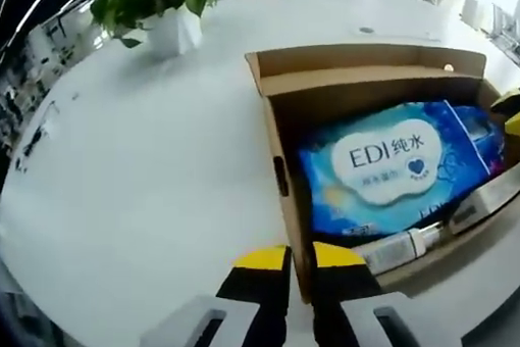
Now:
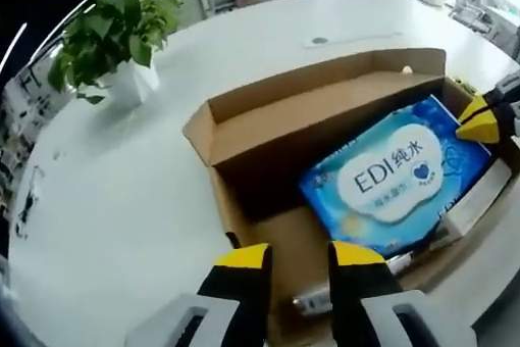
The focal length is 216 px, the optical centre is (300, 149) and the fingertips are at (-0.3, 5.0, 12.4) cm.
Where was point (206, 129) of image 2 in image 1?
[260, 73]
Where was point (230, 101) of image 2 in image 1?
[279, 58]
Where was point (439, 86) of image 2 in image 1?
[475, 88]
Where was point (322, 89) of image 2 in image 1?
[366, 67]
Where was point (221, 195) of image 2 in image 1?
[273, 121]
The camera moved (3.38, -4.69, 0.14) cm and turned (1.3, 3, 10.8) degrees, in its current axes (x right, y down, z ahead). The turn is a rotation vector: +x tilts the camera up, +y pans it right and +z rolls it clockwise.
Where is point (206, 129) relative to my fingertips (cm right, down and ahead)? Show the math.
In image 1: (260, 73)
Lens distortion: small
Without the rotation = (260, 73) rotated by (-1.3, -3, -10.8) degrees = (235, 87)
Disparity in y = 87 - 129 = -42 px
Pixels from centre = 87 - 149 = -62 px
Depth = (focal length * move down - pixels from centre * move ahead) / disparity = (216 * (-4.69) - (-62) * 0.14) / (-42) = (-1013.04 - (-8.68)) / (-42) = -1004.36 / (-42) = 23.9 cm
Right of the camera: about -11.1 cm
Down from the camera: about -2.4 cm
Offset = (right, down, depth) - fingertips = (-11.1, -2.4, 23.9) - (-0.3, 5.0, 12.4) = (-10.8, -7.4, 11.5) cm
Would the fingertips close on that exact spot? no
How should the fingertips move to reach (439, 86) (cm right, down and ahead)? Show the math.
In image 1: (475, 88)
Lens distortion: too large to triangulate
Depth: about 22.7 cm
Right of the camera: about 17.9 cm
Down from the camera: about -8.1 cm
Offset = (right, down, depth) - fingertips = (17.9, -8.1, 22.7) - (-0.3, 5.0, 12.4) = (18.2, -13.1, 10.3) cm
Would the fingertips close on that exact spot? no
